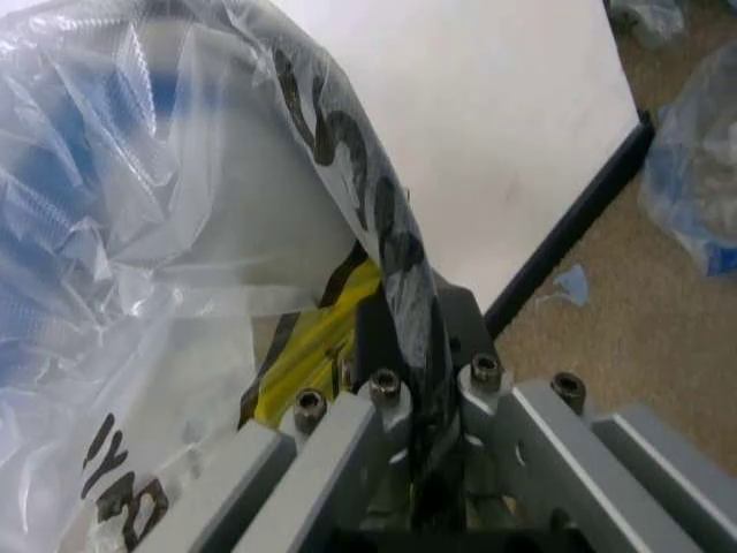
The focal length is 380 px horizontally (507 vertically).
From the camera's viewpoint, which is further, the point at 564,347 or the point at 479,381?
the point at 564,347

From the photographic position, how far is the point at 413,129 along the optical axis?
41.6 cm

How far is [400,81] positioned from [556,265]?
35.2cm

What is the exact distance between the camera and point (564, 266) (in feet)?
1.870

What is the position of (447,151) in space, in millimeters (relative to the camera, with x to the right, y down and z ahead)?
(98, -114, 440)

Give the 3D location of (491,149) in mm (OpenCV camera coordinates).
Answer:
(156, -121, 458)

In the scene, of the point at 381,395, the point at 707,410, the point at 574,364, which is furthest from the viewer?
the point at 574,364

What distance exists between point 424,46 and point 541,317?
0.364 meters

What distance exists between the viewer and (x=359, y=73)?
37.1cm

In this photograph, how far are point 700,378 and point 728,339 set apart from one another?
0.141 ft

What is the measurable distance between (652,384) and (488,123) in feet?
1.019

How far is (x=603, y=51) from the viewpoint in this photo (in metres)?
0.448

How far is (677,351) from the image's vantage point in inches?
17.41

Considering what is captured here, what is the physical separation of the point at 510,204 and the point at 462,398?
18.12 inches

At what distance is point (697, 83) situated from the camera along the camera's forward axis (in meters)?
0.479

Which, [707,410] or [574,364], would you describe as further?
[574,364]

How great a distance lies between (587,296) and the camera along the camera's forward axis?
53.5 cm

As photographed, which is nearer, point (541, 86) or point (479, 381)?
point (479, 381)

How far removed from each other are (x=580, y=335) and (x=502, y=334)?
4.54 inches

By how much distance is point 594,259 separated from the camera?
544mm

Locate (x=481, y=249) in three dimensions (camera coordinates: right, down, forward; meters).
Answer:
(0.166, -0.032, 0.525)

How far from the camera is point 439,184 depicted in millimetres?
457

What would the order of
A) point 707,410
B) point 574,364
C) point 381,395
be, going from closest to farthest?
point 381,395 < point 707,410 < point 574,364
